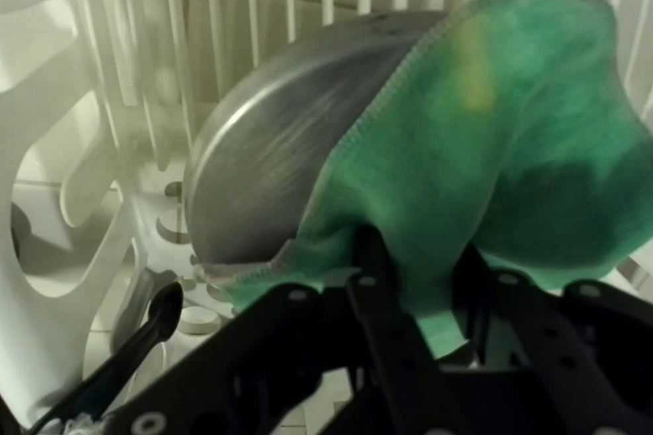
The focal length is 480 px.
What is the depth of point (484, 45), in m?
0.121
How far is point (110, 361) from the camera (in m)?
0.205
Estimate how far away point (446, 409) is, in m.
0.075
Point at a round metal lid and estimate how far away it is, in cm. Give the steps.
Pixel: (270, 164)
Opposite edges: (196, 256), (359, 17)
Size in the image = √((359 - 196)² + (256 - 17)²) = 289 px
True size ≈ 10.2 cm
Distance from the camera = focal length · true size / size in the image = 480 · 10.2 / 289 = 16.9 cm
